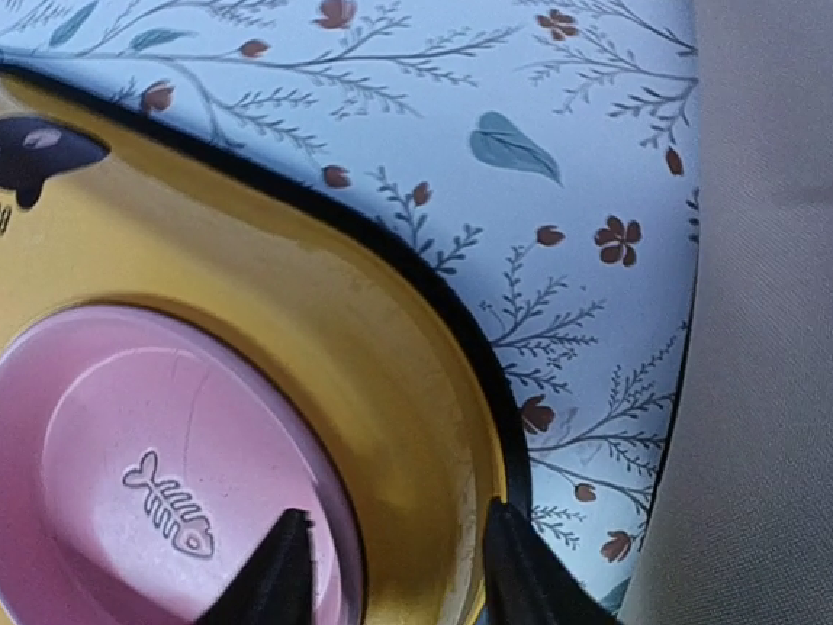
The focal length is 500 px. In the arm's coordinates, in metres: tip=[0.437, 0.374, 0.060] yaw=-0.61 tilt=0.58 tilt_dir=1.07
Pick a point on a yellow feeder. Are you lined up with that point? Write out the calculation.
Yellow feeder: at (216, 264)
Going straight down, the gripper lands at: (401, 518)
Offset right in the image ≈ -0.043 m
Offset up in the image ≈ 0.059 m
Image right, in the arm's axes = (cos(yaw), sin(yaw)) = (cos(-0.61), sin(-0.61)) = (0.820, -0.573)
Image up, in the arm's axes = (-sin(yaw), cos(yaw)) = (0.573, 0.820)
Move = offset right * image right + offset up * image up = -0.043 * (0.820, -0.573) + 0.059 * (0.573, 0.820) = (-0.001, 0.073) m
Target = tip + move = (0.437, 0.374) + (-0.001, 0.073) = (0.436, 0.447) m
Distance to move = sqrt((-0.001)^2 + 0.073^2) = 0.073 m
Lined up (within 0.02 m)? 0.073 >= 0.02, so no
